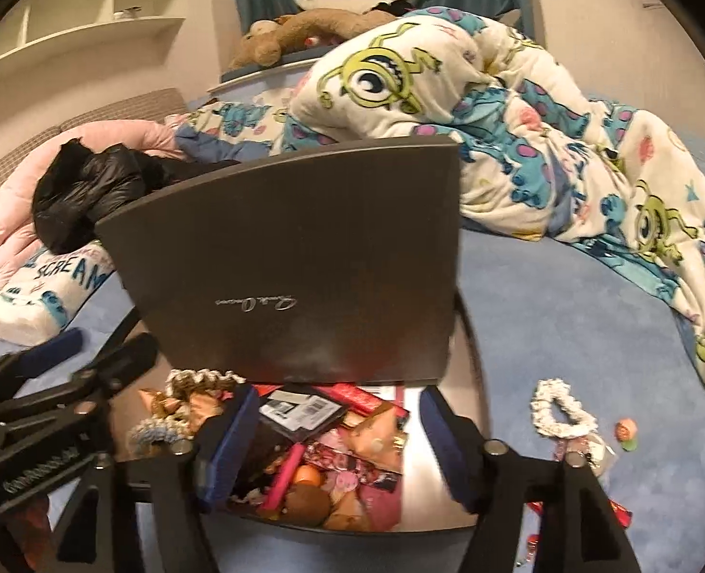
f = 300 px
How far do you reckon the spot at column 248, row 87 is from the blue bedcover near column 559, row 323?
A: 150 centimetres
B: 218 centimetres
-> A
Find the distance between the spot at column 156, row 413 and the spot at column 577, row 310.
A: 97 centimetres
B: 31 centimetres
C: 18 centimetres
D: 55 centimetres
-> D
Which one is deeper in the image, the spot at column 492, row 297 or the spot at column 156, row 413?
A: the spot at column 492, row 297
B: the spot at column 156, row 413
-> A
From the camera's viewpoint, is the spot at column 447, row 346 closer in than the spot at column 577, row 310?
A: Yes
B: No
-> A
So how much further back is the spot at column 248, row 87 than the spot at column 411, row 67, then?
A: 147 centimetres
B: 71 centimetres
-> B
